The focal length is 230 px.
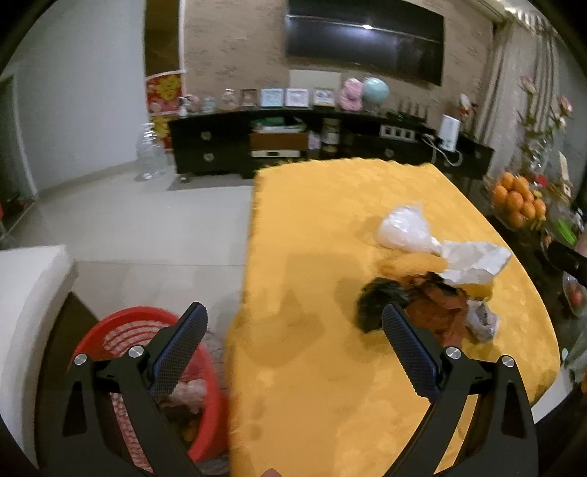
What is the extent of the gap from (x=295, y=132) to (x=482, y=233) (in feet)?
3.808

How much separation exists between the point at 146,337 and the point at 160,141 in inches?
66.60

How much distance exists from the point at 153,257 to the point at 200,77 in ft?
4.383

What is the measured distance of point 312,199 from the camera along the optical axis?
0.421 meters

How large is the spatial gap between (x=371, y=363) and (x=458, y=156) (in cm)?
164.6

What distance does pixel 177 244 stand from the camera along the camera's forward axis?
902 millimetres

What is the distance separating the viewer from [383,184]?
492 millimetres

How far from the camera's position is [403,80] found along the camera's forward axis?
1.278 m

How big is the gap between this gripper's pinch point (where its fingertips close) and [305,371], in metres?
0.102

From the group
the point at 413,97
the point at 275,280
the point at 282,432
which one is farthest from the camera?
the point at 413,97

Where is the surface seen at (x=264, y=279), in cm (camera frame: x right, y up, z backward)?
(-3.6, -4.3, -27.4)

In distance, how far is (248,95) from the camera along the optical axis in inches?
43.15

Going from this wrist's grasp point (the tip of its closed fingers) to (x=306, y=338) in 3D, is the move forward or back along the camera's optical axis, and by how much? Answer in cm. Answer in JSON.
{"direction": "forward", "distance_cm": 8.6}

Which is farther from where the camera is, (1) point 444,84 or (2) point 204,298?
(1) point 444,84

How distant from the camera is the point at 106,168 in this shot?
155.5cm

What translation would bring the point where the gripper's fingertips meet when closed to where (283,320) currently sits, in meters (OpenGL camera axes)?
(-0.011, -0.046, -0.101)

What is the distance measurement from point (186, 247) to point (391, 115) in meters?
1.433

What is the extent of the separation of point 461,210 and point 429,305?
0.378 meters

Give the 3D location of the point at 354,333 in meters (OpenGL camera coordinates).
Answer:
(0.064, -0.093, -0.220)

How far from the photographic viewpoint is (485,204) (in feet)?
1.769

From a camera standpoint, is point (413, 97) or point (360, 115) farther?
point (413, 97)

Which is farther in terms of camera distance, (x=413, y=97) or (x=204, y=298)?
(x=413, y=97)

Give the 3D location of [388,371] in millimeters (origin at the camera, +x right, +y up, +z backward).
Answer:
(93, -125, -185)

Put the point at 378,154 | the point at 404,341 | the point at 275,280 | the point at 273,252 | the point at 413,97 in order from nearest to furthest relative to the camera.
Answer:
the point at 404,341, the point at 275,280, the point at 273,252, the point at 378,154, the point at 413,97

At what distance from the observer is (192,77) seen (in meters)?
1.206

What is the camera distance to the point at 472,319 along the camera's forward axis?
7.67 inches

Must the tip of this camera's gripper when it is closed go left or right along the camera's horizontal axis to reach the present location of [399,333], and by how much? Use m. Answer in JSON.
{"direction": "right", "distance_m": 0.047}
